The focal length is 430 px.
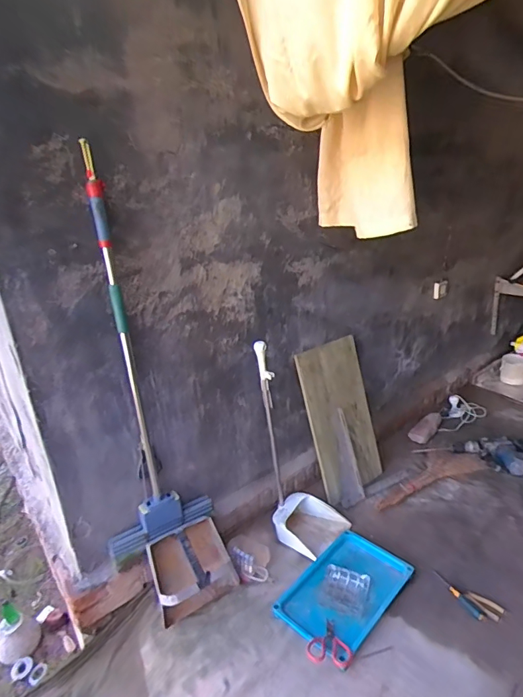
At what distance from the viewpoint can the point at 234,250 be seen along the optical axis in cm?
148.1

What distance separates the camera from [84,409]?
1324 mm

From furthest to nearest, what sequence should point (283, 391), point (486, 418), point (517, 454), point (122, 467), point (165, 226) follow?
point (486, 418), point (517, 454), point (283, 391), point (122, 467), point (165, 226)

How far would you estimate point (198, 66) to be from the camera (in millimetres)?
1229

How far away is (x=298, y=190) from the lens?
5.122ft

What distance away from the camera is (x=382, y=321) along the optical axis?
2.03m

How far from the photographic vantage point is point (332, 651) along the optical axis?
1.27 meters

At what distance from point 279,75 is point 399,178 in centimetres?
49.3

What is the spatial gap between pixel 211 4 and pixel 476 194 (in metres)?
1.69

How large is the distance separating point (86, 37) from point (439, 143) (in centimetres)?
157.9

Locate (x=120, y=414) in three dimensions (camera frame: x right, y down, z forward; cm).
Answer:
(-45.2, 21.2, 139.8)

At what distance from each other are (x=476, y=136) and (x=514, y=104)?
0.991 ft

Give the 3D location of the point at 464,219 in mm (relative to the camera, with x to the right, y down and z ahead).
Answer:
(1071, -683, 2295)

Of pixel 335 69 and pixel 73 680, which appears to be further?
pixel 73 680

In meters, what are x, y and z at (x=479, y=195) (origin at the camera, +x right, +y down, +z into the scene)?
(1.159, -0.814, 2.310)

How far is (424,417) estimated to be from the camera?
233.3 centimetres

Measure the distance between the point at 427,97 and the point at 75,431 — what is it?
74.50 inches

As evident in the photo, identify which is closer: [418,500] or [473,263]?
[418,500]

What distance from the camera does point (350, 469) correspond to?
188.5cm

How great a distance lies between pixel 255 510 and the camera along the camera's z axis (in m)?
1.75

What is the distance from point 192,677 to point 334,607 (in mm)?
474

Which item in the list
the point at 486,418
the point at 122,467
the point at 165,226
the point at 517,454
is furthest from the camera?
the point at 486,418

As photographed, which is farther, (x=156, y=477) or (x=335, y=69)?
(x=156, y=477)
